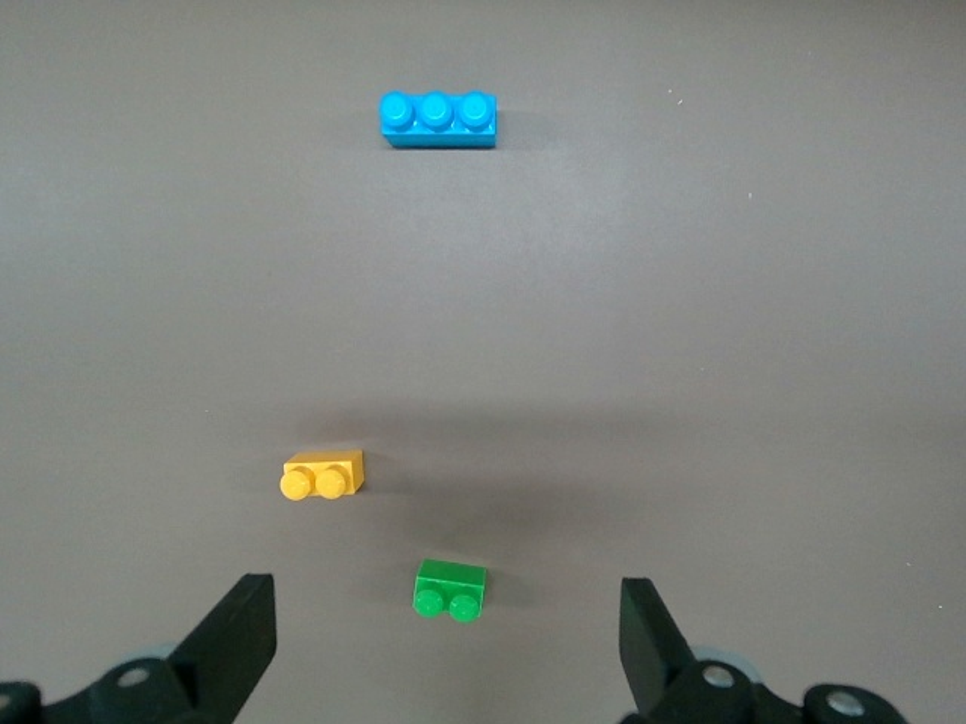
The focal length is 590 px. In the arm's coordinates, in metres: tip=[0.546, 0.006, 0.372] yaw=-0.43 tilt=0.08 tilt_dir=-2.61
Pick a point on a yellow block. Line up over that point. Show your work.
Yellow block: at (329, 474)
Where the gripper would land: (496, 371)
Error right in the picture ~ -0.143 m
Error up in the picture ~ -0.078 m
Picture right, in the arm's axes = (cos(yaw), sin(yaw)) = (cos(-0.43), sin(-0.43)) = (0.909, -0.417)
Picture up, in the arm's axes = (-sin(yaw), cos(yaw)) = (0.417, 0.909)
Move = error right * picture right + error up * picture up = -0.143 * (0.909, -0.417) + (-0.078) * (0.417, 0.909) = (-0.163, -0.011) m
Goal = tip + move = (0.546, 0.006) + (-0.163, -0.011) = (0.383, -0.005) m
Length of the move = sqrt((-0.163)**2 + (-0.011)**2) = 0.163 m
Lined up before moving (within 0.02 m)? 0.163 >= 0.02, so no
